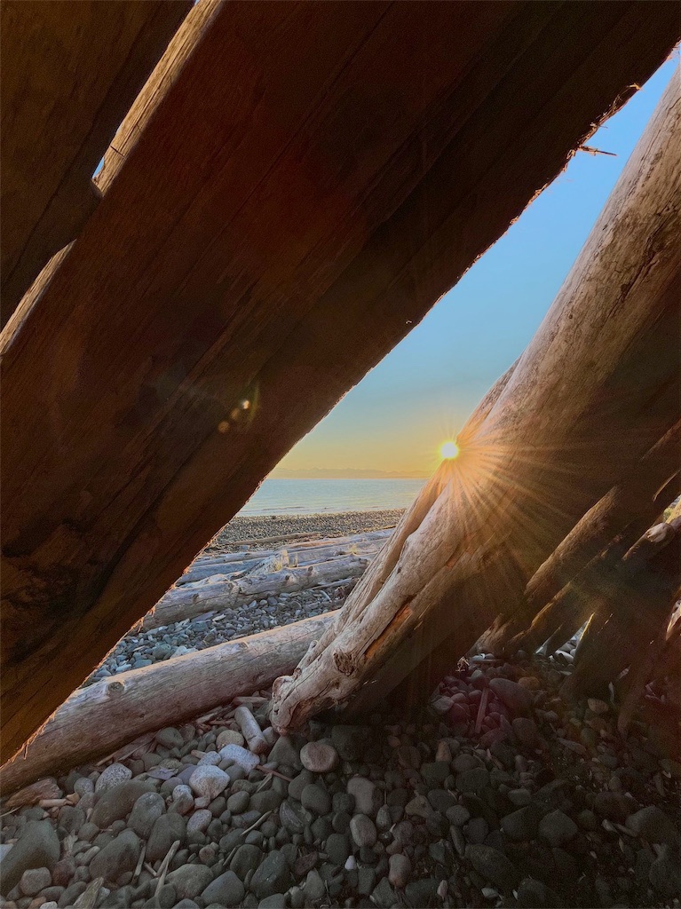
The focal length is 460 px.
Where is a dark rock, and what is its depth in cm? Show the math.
Pixel: (118, 802)
Edges: (91, 822), (152, 783)
Size in pixels = √((152 − 91)² + (822 − 783)²) = 72 px
Physical size ≈ 16.1 cm
Depth = focal length × physical size ÷ size in pixels = 460 × 16.1 ÷ 72 = 102.9 cm
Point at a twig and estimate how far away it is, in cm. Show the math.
Pixel: (165, 865)
Edges: (154, 895), (177, 840)
Size in pixels = √((177 − 154)² + (895 − 840)²) = 60 px
Physical size ≈ 11.9 cm
Depth = focal length × physical size ÷ size in pixels = 460 × 11.9 ÷ 60 = 91.2 cm
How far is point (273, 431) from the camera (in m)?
0.619
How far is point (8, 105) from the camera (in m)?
0.495
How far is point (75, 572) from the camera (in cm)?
62.3
